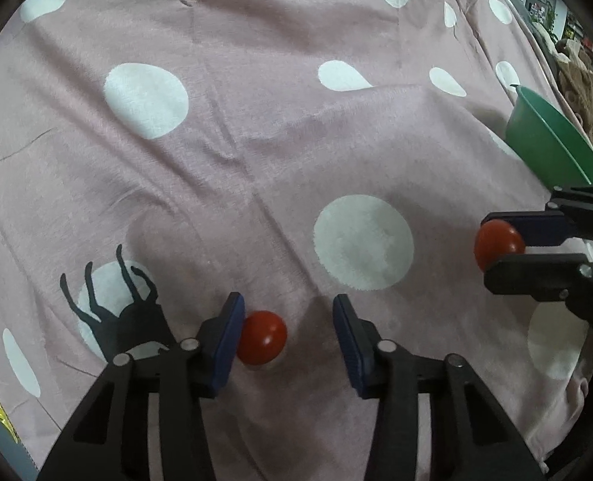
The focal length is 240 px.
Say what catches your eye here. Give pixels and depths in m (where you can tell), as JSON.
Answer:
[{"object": "pink dotted cloth", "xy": [252, 149], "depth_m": 0.163}, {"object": "small red tomato", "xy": [262, 338], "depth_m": 0.106}, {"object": "green bowl", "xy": [545, 141]}]

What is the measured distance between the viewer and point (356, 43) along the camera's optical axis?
0.203 meters

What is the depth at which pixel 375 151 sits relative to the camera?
0.187 metres

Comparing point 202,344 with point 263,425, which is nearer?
point 202,344

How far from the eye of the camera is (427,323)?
0.404 feet

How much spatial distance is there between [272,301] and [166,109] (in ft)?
0.485

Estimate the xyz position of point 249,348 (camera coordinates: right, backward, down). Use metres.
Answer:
(-0.022, -0.105, 0.052)

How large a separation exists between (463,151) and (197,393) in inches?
9.98

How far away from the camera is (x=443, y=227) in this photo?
0.499 feet

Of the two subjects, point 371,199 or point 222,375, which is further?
point 371,199

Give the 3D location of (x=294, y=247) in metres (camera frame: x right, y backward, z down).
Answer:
(-0.001, -0.154, 0.004)

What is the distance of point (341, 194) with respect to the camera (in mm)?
171

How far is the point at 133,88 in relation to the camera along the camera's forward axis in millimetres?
110

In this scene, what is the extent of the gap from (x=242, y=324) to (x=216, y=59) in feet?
0.667

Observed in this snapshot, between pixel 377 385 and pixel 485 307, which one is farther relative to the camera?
pixel 485 307

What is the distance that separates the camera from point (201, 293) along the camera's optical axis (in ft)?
0.378

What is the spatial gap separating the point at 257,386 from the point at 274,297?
5.4 centimetres

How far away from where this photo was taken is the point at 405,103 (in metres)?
0.191
